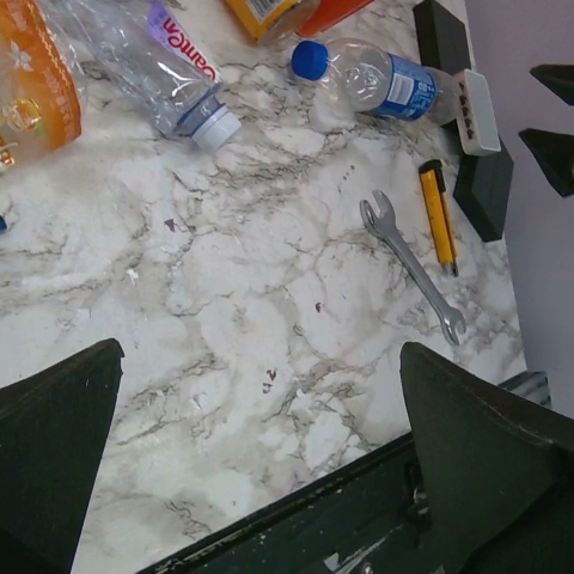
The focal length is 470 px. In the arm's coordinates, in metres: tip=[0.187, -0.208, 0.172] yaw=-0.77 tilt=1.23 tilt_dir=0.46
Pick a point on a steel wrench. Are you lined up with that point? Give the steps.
Steel wrench: at (382, 226)
Where the gripper would land if lowered straight down: (73, 371)
Gap right in the picture ≈ 0.287 m
Gap up in the picture ≈ 0.157 m
Picture right, in the arm's axes = (cos(yaw), sin(yaw)) = (cos(-0.77), sin(-0.77)) = (0.718, -0.696)
Picture up, in the arm's axes = (-sin(yaw), cos(yaw)) = (0.696, 0.718)
Move = gap right × picture right + gap up × picture up = 0.287 × (0.718, -0.696) + 0.157 × (0.696, 0.718) = (0.315, -0.087) m
New position = tip + move = (0.187, -0.208) + (0.315, -0.087) = (0.502, -0.295) m
Length of the move = √(0.315² + (-0.087)²) = 0.327 m
Lined up (within 0.02 m)? 0.327 ≥ 0.02, so no
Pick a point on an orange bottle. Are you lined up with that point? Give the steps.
Orange bottle: at (327, 18)
Where the gripper would land if lowered straight down: (73, 371)
Gap right in the picture ≈ 0.175 m
Gap up in the picture ≈ 0.318 m
Picture right, in the arm's axes = (cos(yaw), sin(yaw)) = (cos(-0.77), sin(-0.77)) = (0.718, -0.696)
Picture up, in the arm's axes = (-sin(yaw), cos(yaw)) = (0.696, 0.718)
Move = gap right × picture right + gap up × picture up = 0.175 × (0.718, -0.696) + 0.318 × (0.696, 0.718) = (0.347, 0.107) m
New position = tip + move = (0.187, -0.208) + (0.347, 0.107) = (0.534, -0.101) m
Length of the move = √(0.347² + 0.107²) = 0.363 m
Lined up (within 0.02 m)? 0.363 ≥ 0.02, so no
